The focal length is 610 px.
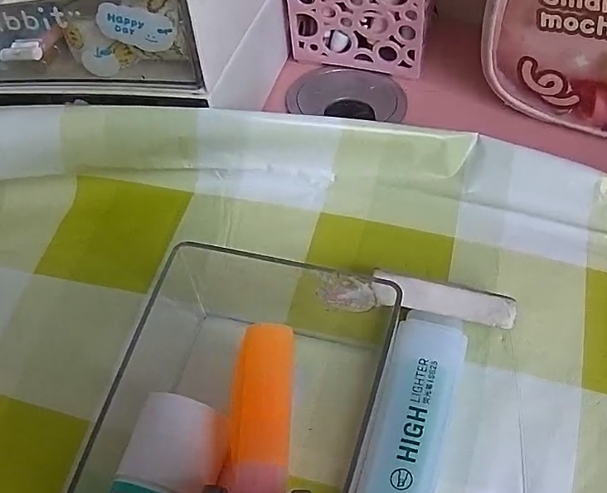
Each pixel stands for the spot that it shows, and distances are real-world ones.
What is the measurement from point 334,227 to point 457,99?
0.103 metres

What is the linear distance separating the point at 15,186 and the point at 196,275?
104 mm

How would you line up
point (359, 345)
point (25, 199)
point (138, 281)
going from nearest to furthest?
point (359, 345) < point (138, 281) < point (25, 199)

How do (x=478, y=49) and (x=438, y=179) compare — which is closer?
(x=438, y=179)

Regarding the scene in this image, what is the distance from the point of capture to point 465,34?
12.64 inches

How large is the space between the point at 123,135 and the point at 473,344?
0.154 m

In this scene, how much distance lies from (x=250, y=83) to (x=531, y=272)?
14.4cm

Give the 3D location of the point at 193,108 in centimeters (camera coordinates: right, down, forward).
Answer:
(-4.1, -5.4, 23.2)

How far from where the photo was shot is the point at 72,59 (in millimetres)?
227

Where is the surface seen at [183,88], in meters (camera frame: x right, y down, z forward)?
(-0.044, -0.062, 0.230)

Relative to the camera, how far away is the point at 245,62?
261 millimetres

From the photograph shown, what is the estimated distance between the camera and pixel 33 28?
21.8 cm

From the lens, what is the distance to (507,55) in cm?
25.8

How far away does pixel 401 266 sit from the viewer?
0.236 meters

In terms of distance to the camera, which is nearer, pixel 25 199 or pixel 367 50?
pixel 25 199

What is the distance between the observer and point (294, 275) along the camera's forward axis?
0.235 m

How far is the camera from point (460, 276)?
0.762 feet

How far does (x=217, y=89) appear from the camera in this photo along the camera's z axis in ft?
0.773

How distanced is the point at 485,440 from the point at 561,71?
0.539 ft

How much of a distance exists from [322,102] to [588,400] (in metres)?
0.181

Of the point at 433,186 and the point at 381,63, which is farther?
the point at 381,63

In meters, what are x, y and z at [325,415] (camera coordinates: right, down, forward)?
(0.008, 0.056, 0.200)

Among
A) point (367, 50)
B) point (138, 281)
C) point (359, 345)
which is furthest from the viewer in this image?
point (367, 50)
